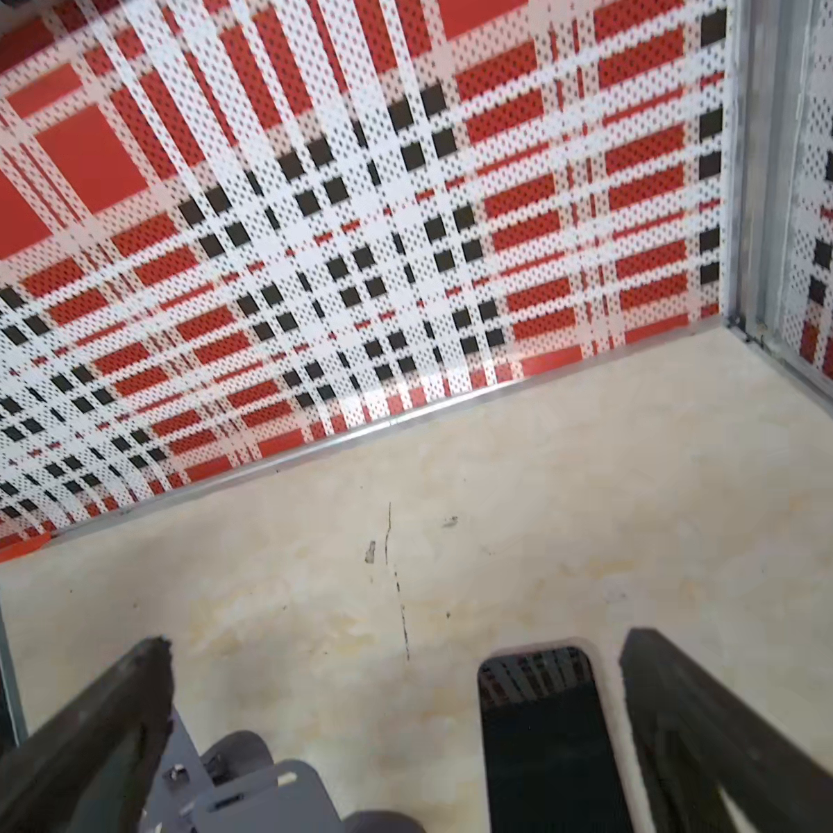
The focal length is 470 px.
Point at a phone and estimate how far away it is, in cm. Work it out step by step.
Pixel: (553, 779)
Endpoints: (484, 749), (609, 738)
Apparent size = sqrt((609 - 484)^2 + (749 - 738)^2) = 125 px
Physical size ≈ 7.1 cm
Depth = focal length * physical size / apparent size = 470 * 7.1 / 125 = 26.7 cm
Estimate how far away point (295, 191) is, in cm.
45.7
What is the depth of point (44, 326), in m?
0.526
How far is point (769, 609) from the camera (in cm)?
28.0
